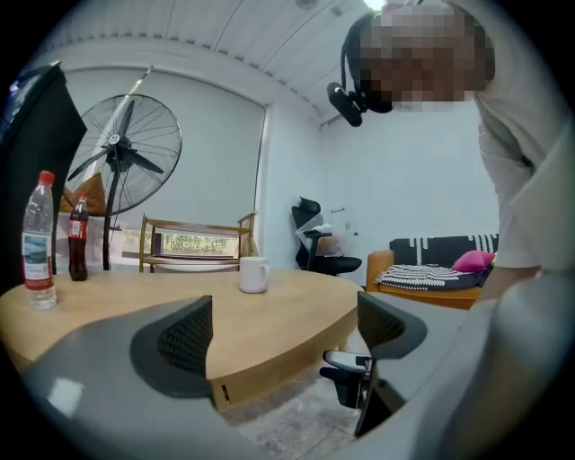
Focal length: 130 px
Quick one: depth of the surface at (292, 247) in m? Digits only.

1.48

What is the depth value of the surface at (164, 246) in m? Digits only.

0.93

Where in the image can you see the black office chair? Write "not visible" for anything that's not in the picture.

(314, 242)

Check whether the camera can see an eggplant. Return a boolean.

false

